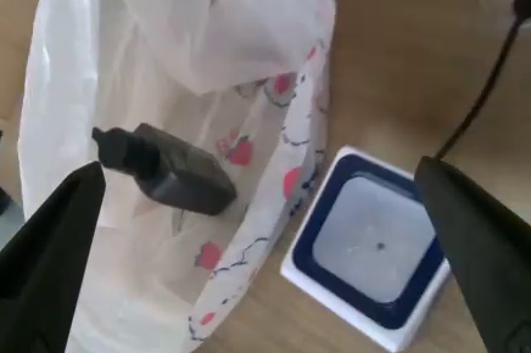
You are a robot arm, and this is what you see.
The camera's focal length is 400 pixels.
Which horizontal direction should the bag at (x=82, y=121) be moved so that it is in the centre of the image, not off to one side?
Right
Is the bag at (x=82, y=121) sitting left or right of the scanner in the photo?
Left
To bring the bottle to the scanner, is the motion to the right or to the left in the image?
Right
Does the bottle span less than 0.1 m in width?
Yes
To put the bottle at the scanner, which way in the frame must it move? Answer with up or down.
Down
